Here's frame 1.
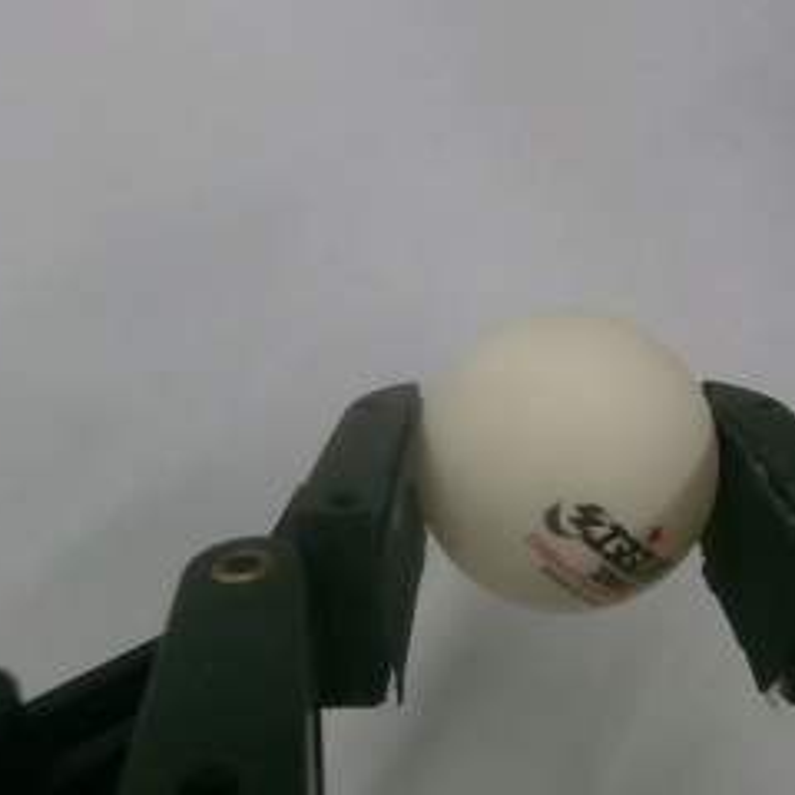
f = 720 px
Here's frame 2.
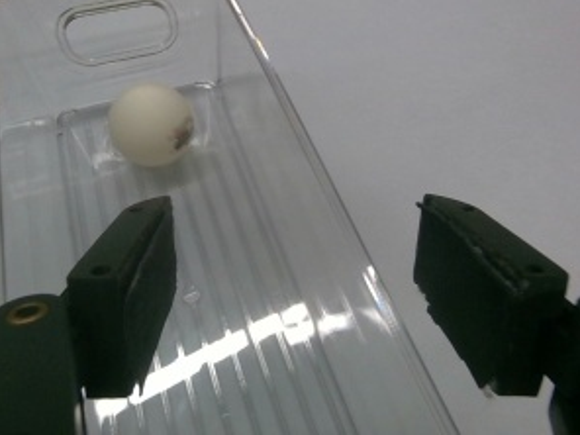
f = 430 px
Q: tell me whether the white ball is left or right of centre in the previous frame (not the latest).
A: Right
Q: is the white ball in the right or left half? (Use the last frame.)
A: Left
